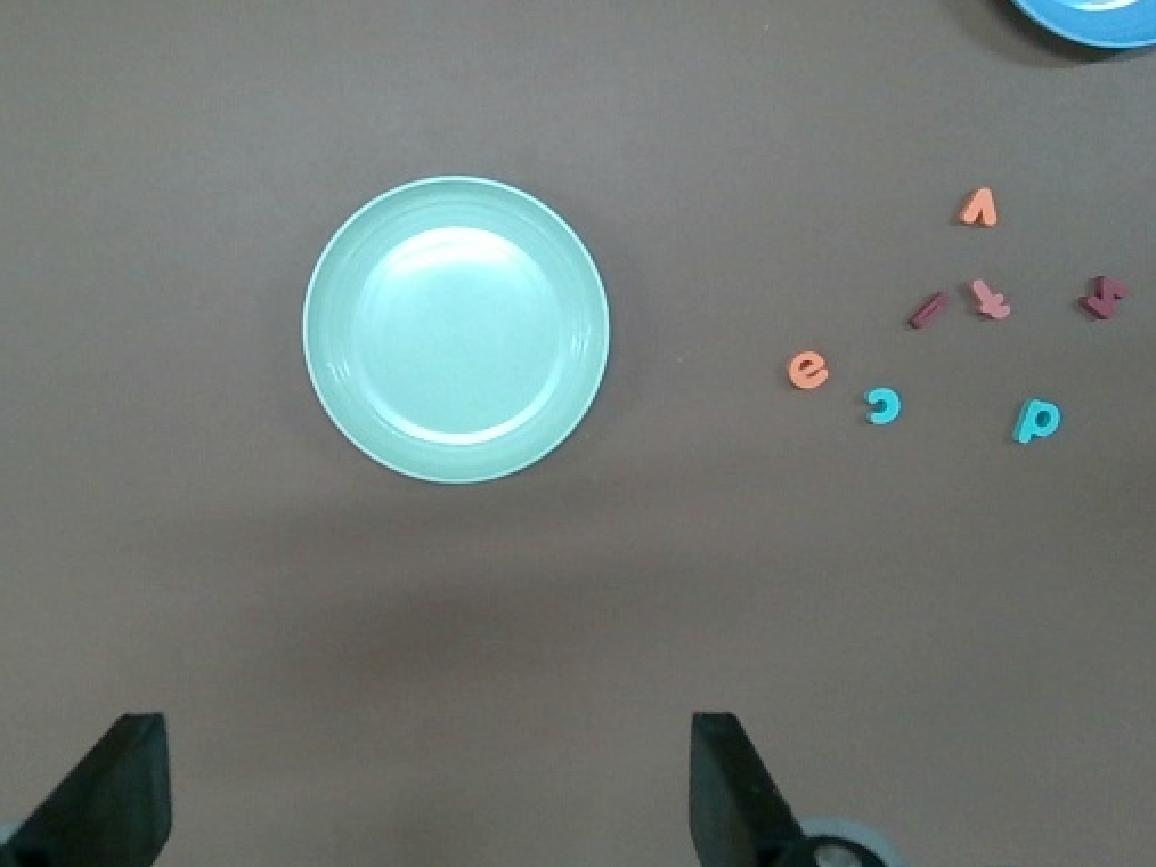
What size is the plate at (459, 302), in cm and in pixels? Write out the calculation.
Physical size ≈ 19.8 cm
Opposite edges: (456, 176), (456, 482)
Size in pixels = 482 - 176 = 306 px
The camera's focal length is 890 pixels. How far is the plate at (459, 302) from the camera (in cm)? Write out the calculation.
Depth = focal length × physical size / size in pixels = 890 × 19.8 / 306 = 57.6 cm
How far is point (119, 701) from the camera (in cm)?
62.0
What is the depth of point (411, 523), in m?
0.611
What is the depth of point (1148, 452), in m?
0.622
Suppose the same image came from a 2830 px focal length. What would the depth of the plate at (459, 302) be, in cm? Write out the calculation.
Depth = focal length × physical size / size in pixels = 2830 × 19.8 / 306 = 183.1 cm
